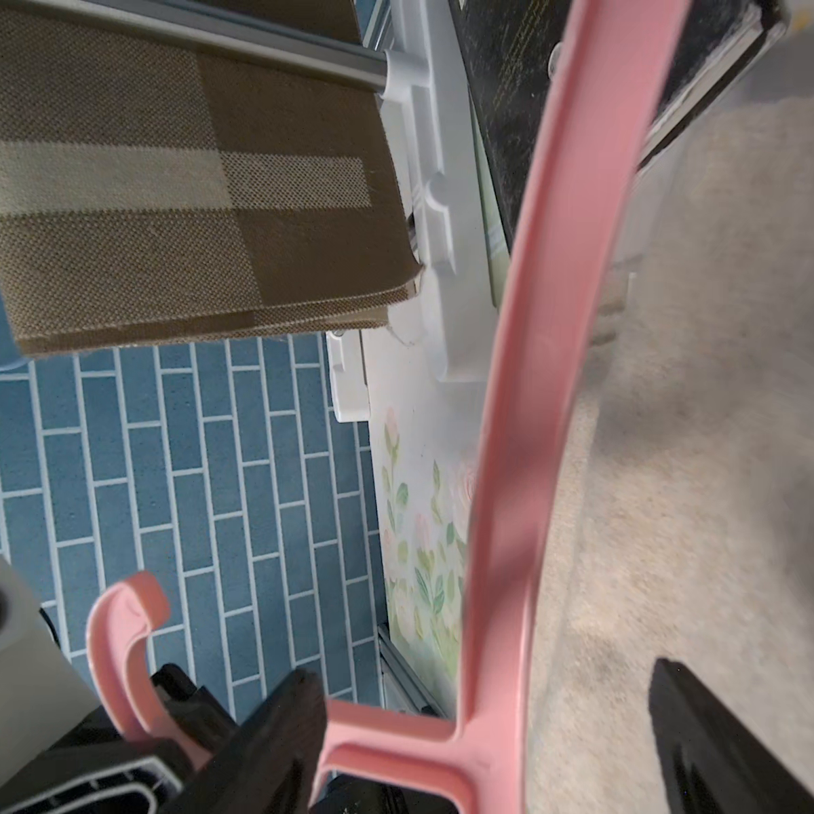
fingertip centering move for the striped cloth near (185, 190) = 6 inches left, 3 inches up
axial distance tip to the striped cloth near (185, 190) = 9 inches
